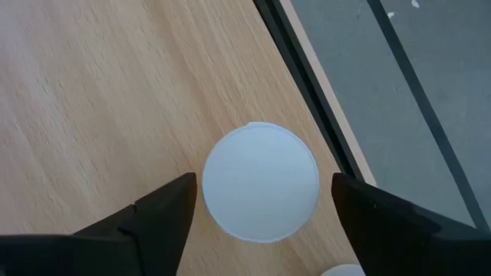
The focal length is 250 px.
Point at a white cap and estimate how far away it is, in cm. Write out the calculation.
Location: (259, 172)
Opposite edges: (260, 123), (260, 241)
Span in pixels = 241 − 123 = 118 px
Real span ≈ 4.4 cm
Depth = focal length × real span ÷ span in pixels = 250 × 4.4 ÷ 118 = 9.3 cm
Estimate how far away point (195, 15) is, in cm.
16.1
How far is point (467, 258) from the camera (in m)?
0.049
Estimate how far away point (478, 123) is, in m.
1.244
